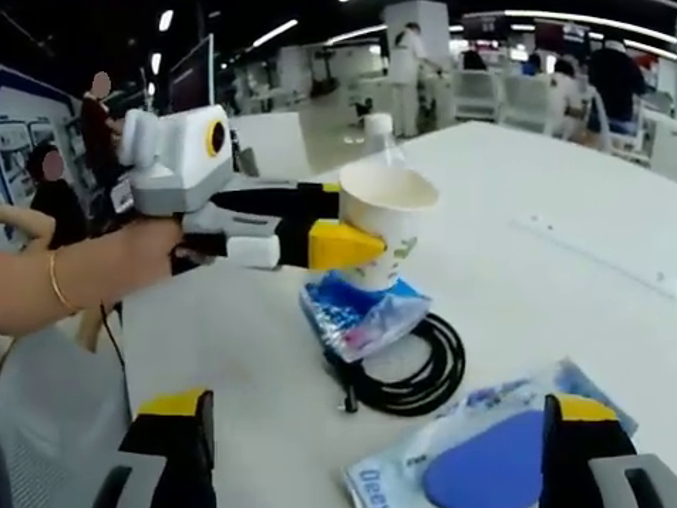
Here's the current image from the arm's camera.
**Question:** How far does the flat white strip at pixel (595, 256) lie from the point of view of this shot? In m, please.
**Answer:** Around 0.300 m

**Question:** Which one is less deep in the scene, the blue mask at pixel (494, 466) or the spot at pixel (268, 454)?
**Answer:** The blue mask at pixel (494, 466)

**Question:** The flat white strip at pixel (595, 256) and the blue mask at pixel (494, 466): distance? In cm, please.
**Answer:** Around 31.9 cm

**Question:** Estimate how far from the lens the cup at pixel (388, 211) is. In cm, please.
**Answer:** Around 17.5 cm

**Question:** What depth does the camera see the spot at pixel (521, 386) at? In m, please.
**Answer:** Around 0.198 m

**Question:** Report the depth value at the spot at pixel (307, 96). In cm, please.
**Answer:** Around 506.7 cm

